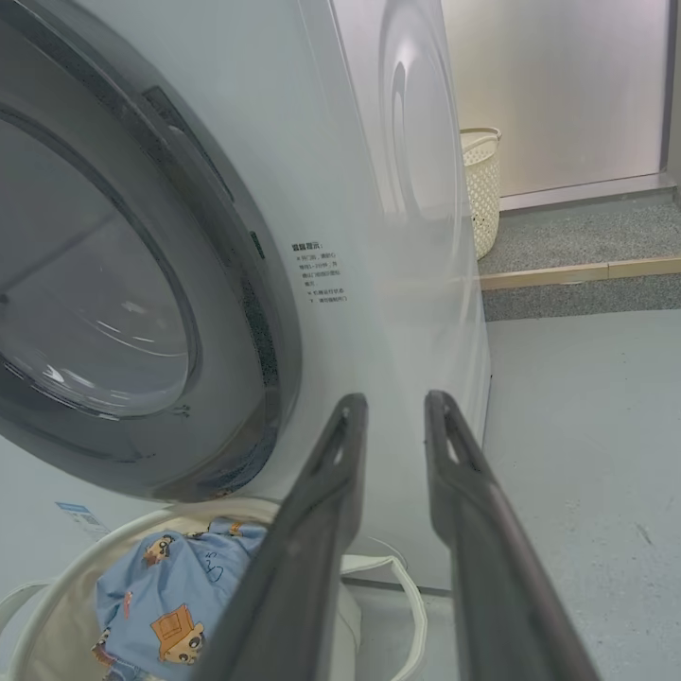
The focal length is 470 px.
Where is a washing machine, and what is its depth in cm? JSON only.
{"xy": [130, 197], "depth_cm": 30.6}
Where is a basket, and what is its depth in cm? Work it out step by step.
Pixel: (480, 138)
Edge pixels: (480, 128), (490, 246)
Size in the image = √((490 - 480)² + (246 - 128)²) = 118 px
Physical size ≈ 25.6 cm
Depth = focal length · physical size / size in the image = 470 · 25.6 / 118 = 102.0 cm
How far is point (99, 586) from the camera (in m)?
0.45
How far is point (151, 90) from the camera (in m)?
0.28
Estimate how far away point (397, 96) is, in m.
0.38
